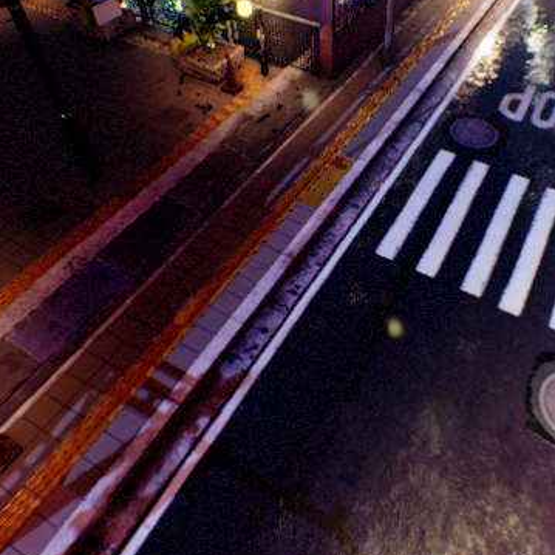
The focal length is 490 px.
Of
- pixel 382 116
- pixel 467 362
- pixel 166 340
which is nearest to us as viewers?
pixel 467 362

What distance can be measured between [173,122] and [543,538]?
9.29 m

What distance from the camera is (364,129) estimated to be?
999 cm

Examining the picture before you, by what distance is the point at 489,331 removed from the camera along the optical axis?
23.8ft

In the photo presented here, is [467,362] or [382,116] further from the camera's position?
[382,116]

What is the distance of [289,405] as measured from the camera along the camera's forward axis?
6961 mm

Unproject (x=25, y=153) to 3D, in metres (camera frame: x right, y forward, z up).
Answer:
(-4.59, 9.97, 2.38)

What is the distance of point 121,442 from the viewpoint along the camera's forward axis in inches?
265

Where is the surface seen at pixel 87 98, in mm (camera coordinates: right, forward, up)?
(-3920, 10951, 3856)

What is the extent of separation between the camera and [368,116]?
10.2 meters

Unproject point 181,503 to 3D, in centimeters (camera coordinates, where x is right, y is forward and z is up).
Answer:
(-106, 644, -263)

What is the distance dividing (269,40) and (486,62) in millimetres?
5524

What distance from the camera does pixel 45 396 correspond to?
722cm

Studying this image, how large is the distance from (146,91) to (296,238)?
5.27m

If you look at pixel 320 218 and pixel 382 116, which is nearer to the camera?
pixel 320 218

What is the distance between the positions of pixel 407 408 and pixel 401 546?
5.27ft

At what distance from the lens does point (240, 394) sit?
23.4 feet

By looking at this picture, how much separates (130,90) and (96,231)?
413 centimetres

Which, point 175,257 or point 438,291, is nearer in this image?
point 438,291

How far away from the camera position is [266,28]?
1158 cm

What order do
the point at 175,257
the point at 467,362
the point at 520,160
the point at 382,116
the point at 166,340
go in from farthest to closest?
the point at 382,116 → the point at 520,160 → the point at 175,257 → the point at 166,340 → the point at 467,362

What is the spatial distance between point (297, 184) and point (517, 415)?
5329 millimetres

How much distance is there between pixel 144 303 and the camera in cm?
792
